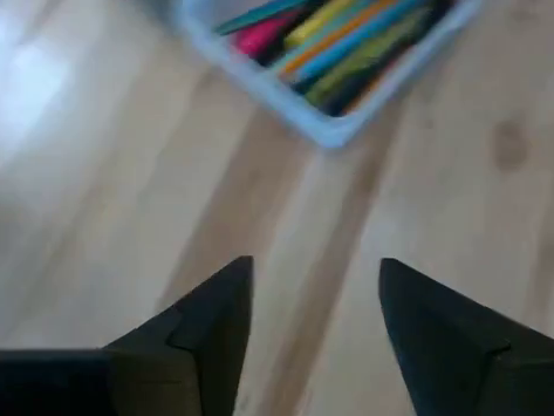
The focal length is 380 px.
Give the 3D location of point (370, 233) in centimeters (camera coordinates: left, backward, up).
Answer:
(-5.3, -21.3, -1.5)

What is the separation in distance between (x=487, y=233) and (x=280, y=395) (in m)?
0.141

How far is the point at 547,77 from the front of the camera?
239mm

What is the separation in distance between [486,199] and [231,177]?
150 millimetres

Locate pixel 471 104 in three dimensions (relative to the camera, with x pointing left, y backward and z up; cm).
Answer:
(-12.4, -23.8, 6.6)

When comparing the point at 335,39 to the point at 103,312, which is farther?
the point at 335,39

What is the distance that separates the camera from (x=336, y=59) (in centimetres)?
24.9

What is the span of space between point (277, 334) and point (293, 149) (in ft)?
0.362

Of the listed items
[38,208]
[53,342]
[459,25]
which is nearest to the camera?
[53,342]

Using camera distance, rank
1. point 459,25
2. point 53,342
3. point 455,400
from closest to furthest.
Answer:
1. point 455,400
2. point 53,342
3. point 459,25

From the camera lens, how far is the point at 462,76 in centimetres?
24.6

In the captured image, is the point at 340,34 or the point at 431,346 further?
the point at 340,34

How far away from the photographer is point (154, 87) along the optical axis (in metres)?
0.265

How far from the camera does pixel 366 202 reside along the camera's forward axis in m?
0.220

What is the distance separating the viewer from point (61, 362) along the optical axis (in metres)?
0.036

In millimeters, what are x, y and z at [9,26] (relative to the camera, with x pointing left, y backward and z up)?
(206, -298, 140)

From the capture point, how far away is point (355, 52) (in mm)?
250

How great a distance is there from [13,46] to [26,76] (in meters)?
0.034

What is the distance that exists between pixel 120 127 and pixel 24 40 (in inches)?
4.71

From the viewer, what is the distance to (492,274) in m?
0.198

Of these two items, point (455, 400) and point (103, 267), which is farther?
point (103, 267)

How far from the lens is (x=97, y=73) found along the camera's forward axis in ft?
0.899

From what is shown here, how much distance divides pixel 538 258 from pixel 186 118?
0.225 m
